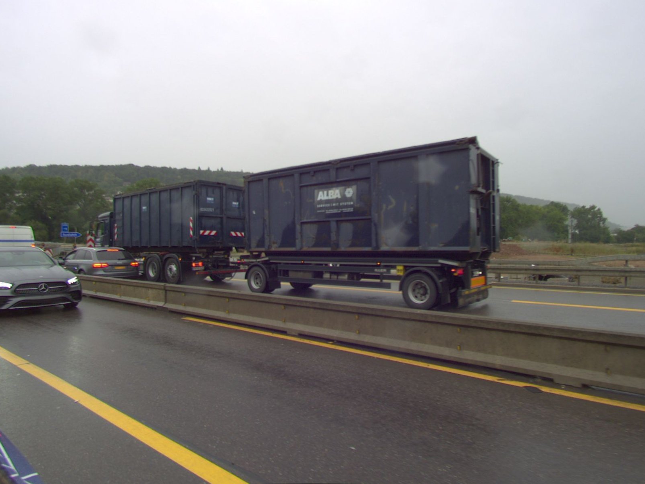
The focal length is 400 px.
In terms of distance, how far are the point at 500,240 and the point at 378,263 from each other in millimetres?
2919

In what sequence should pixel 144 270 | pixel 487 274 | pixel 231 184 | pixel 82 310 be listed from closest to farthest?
1. pixel 487 274
2. pixel 82 310
3. pixel 144 270
4. pixel 231 184

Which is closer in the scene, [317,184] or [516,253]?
[516,253]

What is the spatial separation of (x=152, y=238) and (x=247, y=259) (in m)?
4.23

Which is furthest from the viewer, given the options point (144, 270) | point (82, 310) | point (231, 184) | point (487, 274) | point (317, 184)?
point (231, 184)

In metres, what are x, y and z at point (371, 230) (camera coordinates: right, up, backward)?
(1.22, 0.29, -10.06)

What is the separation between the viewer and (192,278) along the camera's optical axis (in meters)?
14.5

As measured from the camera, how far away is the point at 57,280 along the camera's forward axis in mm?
10052

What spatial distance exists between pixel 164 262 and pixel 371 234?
9277mm

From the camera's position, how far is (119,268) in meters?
13.0

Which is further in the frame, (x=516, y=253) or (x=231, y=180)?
(x=231, y=180)

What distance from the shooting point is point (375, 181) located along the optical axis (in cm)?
995

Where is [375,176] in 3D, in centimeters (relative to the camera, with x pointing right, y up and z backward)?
(130, 156, -991)

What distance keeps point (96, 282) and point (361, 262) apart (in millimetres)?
7496

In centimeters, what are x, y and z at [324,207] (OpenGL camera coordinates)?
(6, 90, -1086)

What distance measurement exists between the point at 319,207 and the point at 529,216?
507 cm

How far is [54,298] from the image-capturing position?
9.76m

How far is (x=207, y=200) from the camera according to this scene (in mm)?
13913

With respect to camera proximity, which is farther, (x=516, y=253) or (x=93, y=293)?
(x=93, y=293)

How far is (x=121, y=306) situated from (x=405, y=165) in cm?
776

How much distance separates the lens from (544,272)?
48.2 ft

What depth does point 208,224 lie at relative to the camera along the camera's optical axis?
14083 mm

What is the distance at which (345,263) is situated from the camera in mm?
10604
